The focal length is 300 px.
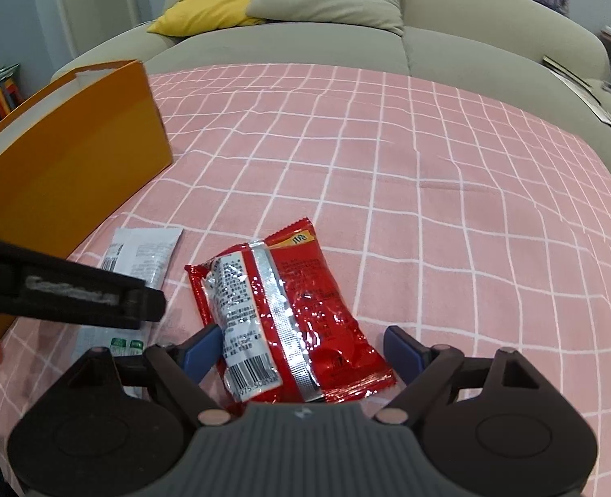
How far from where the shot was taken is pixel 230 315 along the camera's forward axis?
5.21 inches

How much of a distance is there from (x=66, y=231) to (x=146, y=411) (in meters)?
0.230

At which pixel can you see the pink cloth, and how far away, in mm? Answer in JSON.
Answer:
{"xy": [429, 167], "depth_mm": 252}

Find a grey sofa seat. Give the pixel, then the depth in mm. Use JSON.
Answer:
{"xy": [308, 45], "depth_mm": 523}

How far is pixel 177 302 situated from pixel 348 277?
11.0 centimetres

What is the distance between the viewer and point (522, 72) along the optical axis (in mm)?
514

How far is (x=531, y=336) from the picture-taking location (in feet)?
0.494

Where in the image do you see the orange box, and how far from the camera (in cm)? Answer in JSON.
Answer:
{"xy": [73, 146], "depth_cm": 17.6}

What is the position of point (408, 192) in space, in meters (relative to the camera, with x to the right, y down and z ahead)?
(0.083, -0.045, 0.233)

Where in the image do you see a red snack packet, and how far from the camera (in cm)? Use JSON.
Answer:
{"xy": [284, 309], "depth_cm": 13.3}

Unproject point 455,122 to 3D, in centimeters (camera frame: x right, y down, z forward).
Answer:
(18.2, -15.4, 31.3)

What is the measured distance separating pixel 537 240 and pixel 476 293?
8.9cm

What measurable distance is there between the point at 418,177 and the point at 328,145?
0.090 m

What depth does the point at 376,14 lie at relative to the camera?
2.074 feet

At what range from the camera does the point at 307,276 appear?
145 millimetres

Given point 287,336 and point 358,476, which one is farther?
point 287,336

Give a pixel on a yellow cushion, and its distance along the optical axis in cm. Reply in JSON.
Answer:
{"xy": [211, 9], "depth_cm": 68.3}

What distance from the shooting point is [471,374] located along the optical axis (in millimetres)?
79

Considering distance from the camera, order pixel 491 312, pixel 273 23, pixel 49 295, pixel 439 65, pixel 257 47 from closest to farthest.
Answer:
1. pixel 49 295
2. pixel 491 312
3. pixel 439 65
4. pixel 257 47
5. pixel 273 23

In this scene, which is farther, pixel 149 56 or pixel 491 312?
pixel 149 56

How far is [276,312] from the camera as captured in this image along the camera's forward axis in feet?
0.433

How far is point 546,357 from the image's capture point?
141 millimetres
